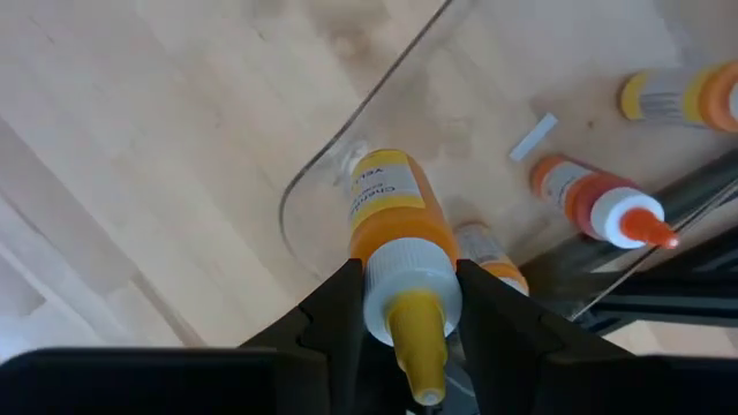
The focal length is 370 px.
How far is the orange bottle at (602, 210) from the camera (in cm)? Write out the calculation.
Actual size ≈ 3.3 cm
Endpoints: (593, 237), (616, 176)
Size in pixels = sqrt((616 - 593)^2 + (237 - 176)^2) = 65 px
Depth = focal length * actual size / size in pixels = 370 * 3.3 / 65 = 18.8 cm
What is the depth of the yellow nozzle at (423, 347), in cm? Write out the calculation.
Actual size ≈ 1.1 cm
Endpoints: (396, 354), (444, 342)
Size in pixels = sqrt((444 - 396)^2 + (354 - 342)^2) = 49 px
Depth = focal length * actual size / size in pixels = 370 * 1.1 / 49 = 8.3 cm
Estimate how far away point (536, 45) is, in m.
0.245
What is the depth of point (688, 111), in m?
0.192
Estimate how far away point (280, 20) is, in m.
0.250
